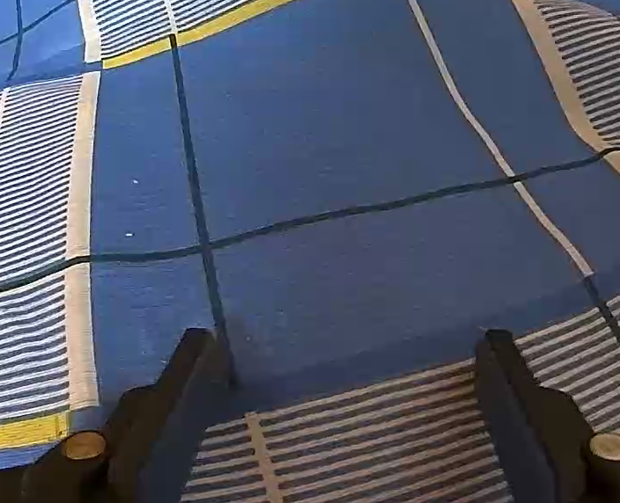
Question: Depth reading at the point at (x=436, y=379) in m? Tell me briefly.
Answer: Roughly 0.120 meters.

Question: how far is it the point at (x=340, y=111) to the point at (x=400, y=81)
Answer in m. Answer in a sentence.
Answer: I'd say 0.026 meters.

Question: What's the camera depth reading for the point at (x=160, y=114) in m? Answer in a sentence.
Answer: I'd say 0.183 meters.

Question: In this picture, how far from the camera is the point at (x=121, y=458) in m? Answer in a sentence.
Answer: I'd say 0.076 meters.

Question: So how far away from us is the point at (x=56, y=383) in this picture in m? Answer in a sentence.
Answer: It's about 0.120 meters away.

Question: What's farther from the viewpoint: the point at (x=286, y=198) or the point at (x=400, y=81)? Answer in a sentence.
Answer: The farther one is the point at (x=400, y=81).

